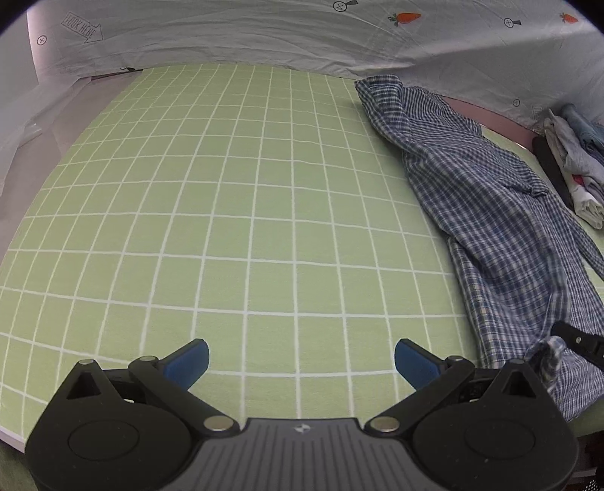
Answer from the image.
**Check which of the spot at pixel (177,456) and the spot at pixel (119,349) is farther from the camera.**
spot at pixel (119,349)

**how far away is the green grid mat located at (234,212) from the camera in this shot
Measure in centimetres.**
26.4

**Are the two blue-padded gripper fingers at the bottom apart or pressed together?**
They are spread wide apart.

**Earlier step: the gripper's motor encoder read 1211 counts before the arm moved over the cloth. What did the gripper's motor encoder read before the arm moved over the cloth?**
1211 counts

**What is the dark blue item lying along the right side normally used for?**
Wearing as clothing

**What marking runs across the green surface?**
It has a grid of white lines crossing it.

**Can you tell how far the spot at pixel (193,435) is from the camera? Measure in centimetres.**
5.6

